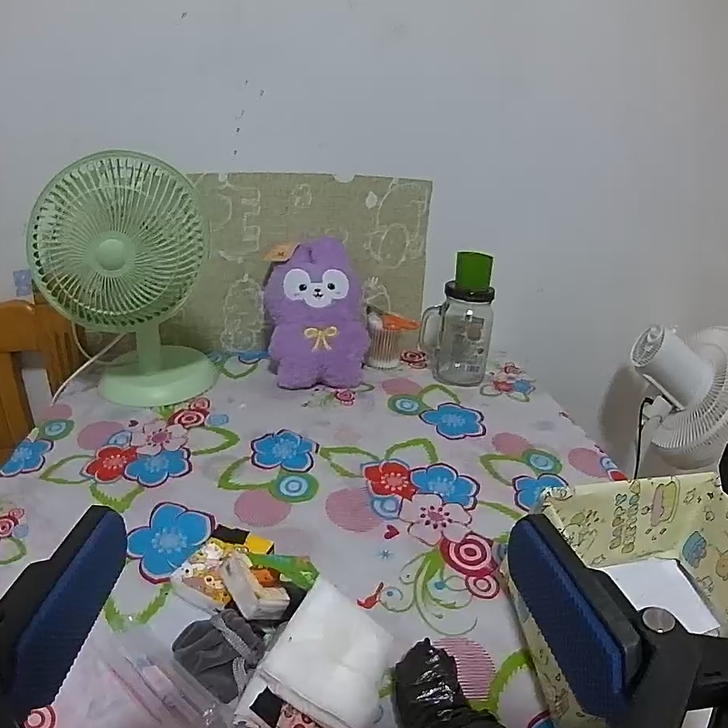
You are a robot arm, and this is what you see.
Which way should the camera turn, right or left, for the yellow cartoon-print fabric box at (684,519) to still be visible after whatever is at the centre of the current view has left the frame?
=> right
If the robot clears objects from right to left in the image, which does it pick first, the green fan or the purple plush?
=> the purple plush
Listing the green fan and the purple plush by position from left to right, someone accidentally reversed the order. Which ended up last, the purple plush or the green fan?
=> the green fan
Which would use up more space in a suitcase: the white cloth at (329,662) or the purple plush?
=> the purple plush
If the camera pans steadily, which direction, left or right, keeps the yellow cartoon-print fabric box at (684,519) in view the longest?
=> right
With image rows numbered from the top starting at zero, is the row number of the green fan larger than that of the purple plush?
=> no
